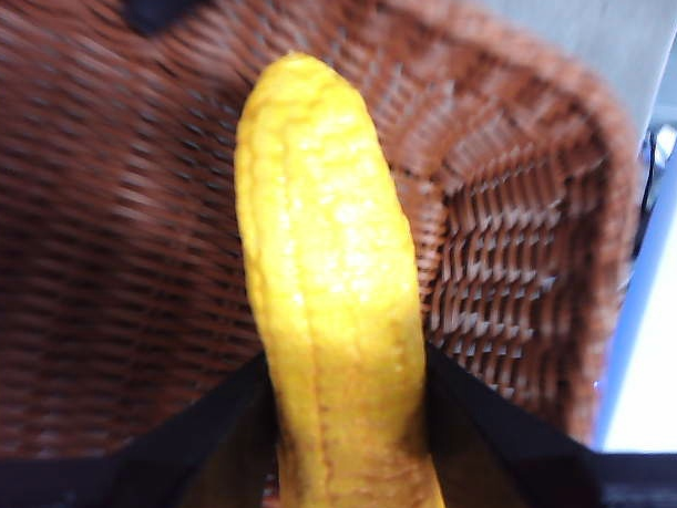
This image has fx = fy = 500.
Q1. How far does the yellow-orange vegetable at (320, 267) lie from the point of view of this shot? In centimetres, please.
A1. 9.8 cm.

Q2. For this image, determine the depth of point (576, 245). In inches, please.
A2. 7.7 in.

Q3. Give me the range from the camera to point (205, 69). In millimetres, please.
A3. 193 mm.

